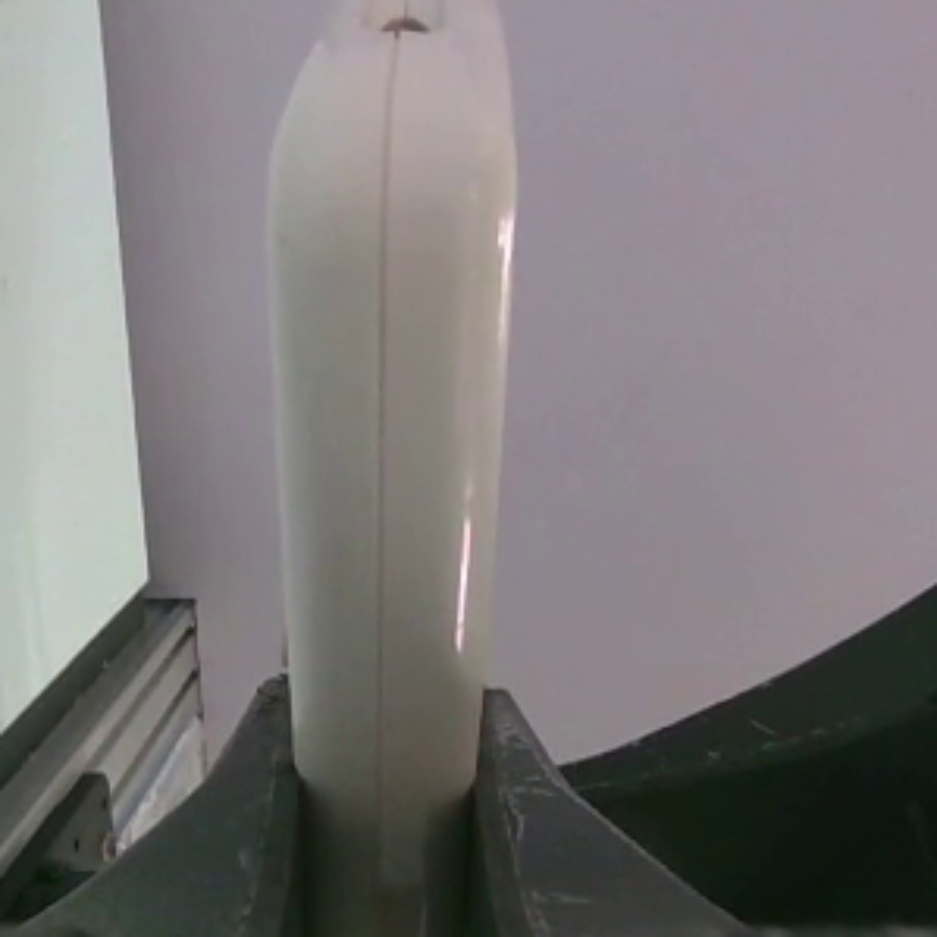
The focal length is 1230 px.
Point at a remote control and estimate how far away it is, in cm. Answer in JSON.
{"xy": [393, 390], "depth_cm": 9.2}
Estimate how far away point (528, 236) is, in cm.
69.0
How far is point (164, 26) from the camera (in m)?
0.683
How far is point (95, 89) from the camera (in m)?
0.610
